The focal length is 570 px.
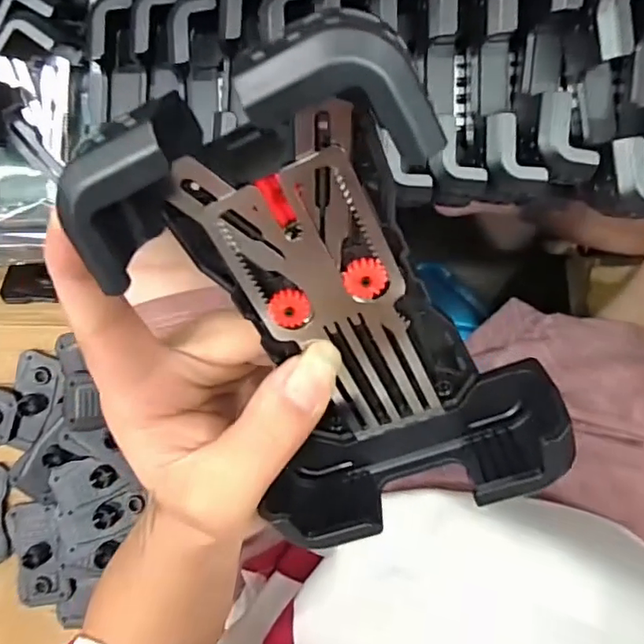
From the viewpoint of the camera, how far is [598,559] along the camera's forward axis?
320 millimetres

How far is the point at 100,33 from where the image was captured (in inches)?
10.18

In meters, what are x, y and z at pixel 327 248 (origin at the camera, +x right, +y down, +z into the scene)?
(0.001, -0.021, 0.157)

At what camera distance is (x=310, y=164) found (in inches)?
5.64

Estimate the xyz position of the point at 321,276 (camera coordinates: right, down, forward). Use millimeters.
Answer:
(0, -13, 161)

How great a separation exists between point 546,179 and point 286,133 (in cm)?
14.0

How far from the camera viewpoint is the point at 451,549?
0.369 metres

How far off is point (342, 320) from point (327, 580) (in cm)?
29.1

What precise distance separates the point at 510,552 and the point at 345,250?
0.855 ft

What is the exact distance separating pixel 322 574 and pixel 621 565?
0.609 ft

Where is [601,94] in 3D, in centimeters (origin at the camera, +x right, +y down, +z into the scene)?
(12.4, -10.2, 25.6)

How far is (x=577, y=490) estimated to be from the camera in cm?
46.6

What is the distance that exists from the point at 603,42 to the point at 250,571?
0.430 metres

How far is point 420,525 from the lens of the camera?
0.388 m

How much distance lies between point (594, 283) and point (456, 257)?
1.341ft

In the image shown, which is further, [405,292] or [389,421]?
[389,421]

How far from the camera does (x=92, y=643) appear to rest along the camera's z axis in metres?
0.335

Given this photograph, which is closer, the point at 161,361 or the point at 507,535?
the point at 161,361

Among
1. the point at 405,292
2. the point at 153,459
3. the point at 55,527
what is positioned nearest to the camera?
the point at 405,292

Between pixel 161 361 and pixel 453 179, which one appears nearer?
pixel 161 361

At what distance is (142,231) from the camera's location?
0.149m

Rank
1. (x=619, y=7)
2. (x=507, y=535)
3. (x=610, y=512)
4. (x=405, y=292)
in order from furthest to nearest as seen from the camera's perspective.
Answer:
(x=610, y=512), (x=507, y=535), (x=619, y=7), (x=405, y=292)

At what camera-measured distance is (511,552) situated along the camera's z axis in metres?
0.344
